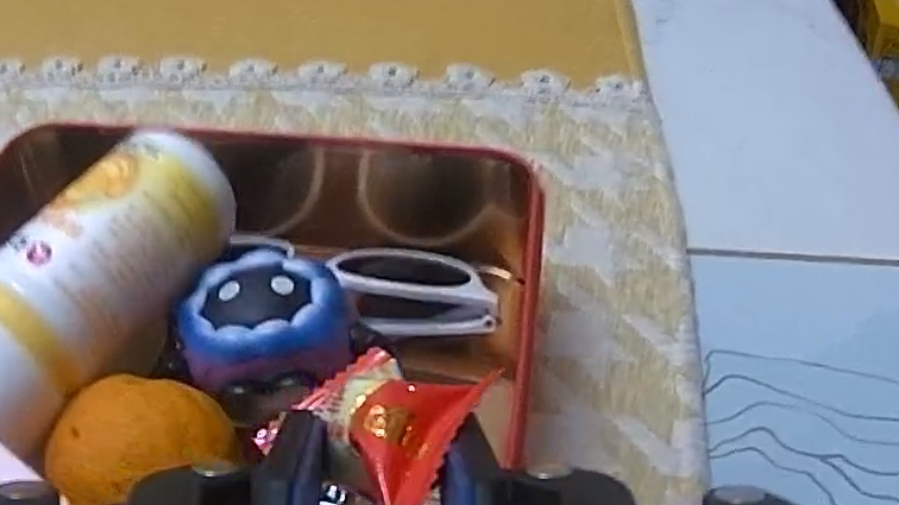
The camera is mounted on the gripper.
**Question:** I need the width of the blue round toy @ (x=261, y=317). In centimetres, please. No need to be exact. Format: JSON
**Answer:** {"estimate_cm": 5}

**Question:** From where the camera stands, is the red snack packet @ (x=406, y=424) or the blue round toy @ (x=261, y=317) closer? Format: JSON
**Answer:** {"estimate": "red snack packet"}

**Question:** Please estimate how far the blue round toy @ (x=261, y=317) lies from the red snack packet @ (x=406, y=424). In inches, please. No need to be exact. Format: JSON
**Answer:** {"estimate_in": 4}

